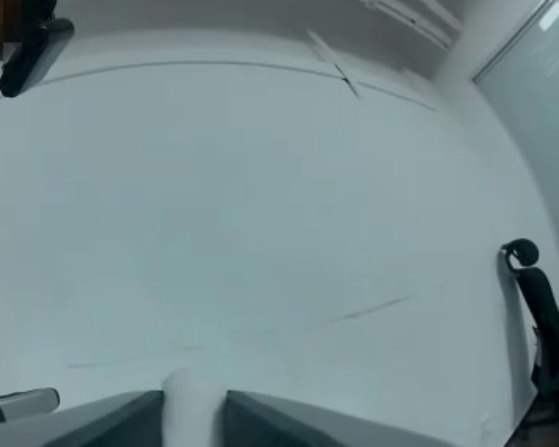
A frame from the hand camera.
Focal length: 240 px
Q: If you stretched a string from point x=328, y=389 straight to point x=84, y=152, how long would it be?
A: I'd say 927 millimetres.
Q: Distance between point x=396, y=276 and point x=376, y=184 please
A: It's about 331 millimetres.
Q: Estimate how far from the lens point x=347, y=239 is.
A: It's 737 millimetres away.
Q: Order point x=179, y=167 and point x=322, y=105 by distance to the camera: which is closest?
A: That would be point x=179, y=167.
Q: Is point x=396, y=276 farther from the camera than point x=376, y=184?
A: no
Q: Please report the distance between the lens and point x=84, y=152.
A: Looks like 525 millimetres.
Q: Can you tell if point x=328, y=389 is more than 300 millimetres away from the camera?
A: yes
